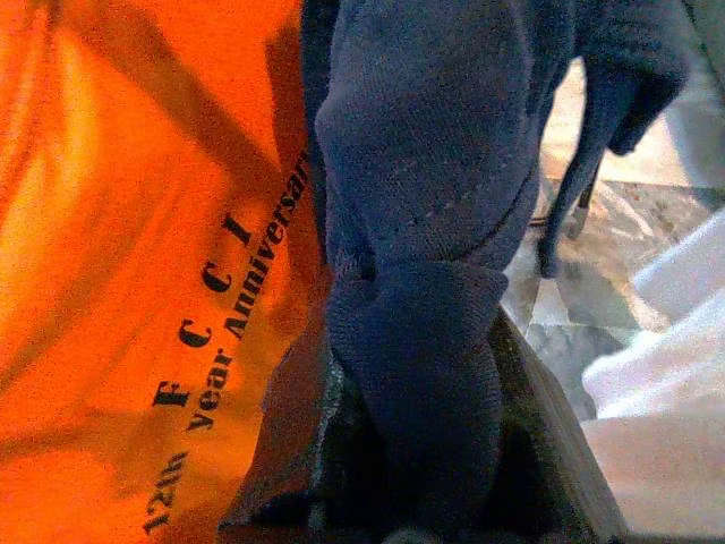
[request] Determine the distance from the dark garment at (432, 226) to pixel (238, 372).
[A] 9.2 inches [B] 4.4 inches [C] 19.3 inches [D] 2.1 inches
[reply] [A]
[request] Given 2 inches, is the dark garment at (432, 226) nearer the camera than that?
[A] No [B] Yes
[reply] [A]
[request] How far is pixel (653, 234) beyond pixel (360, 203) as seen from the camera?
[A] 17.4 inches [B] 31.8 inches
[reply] [B]
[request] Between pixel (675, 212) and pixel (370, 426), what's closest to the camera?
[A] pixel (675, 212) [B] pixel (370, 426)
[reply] [B]
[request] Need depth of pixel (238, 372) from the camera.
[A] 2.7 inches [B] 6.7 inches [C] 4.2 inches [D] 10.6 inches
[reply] [D]
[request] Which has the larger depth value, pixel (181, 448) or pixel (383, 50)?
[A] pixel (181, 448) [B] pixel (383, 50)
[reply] [A]
